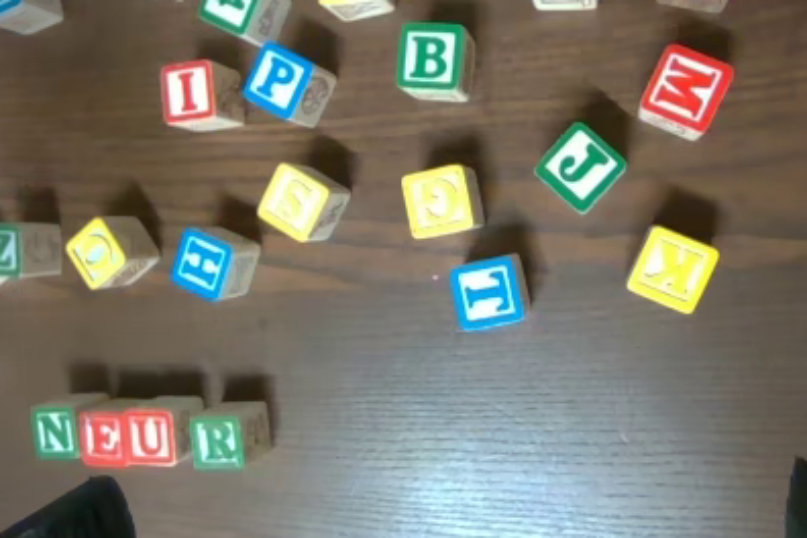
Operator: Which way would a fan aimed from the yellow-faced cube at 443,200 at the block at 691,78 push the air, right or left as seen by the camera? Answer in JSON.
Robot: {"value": "right"}
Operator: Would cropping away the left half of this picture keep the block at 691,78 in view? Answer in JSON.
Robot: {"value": "yes"}
